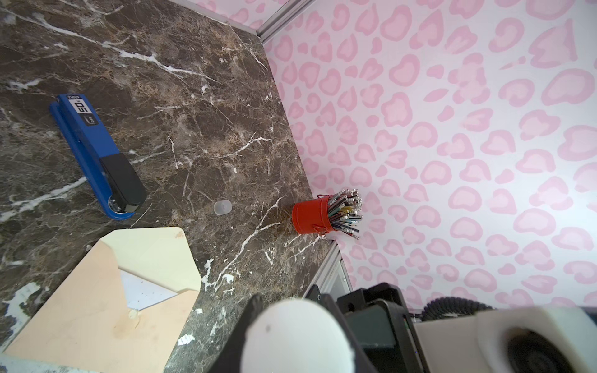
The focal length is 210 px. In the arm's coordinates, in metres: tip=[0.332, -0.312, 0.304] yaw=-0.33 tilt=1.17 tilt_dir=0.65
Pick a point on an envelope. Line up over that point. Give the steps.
Envelope: at (81, 307)
Going straight down, the gripper lands at: (97, 292)
Error right in the image ≈ -0.011 m
Error up in the image ≈ -0.014 m
Image right, in the arm's axes = (cos(yaw), sin(yaw)) = (cos(-0.33), sin(-0.33)) = (0.946, -0.324)
Image up, in the arm's axes = (-sin(yaw), cos(yaw)) = (0.324, 0.946)
Move = error right · image right + error up · image up = -0.011 · (0.946, -0.324) + (-0.014) · (0.324, 0.946) = (-0.015, -0.010) m
New position = tip + move = (0.332, -0.312) + (-0.015, -0.010) = (0.317, -0.322) m
Distance to move = √((-0.015)² + (-0.010)²) = 0.018 m
Lined up to begin with (within 0.02 m)? 0.018 < 0.02, so yes
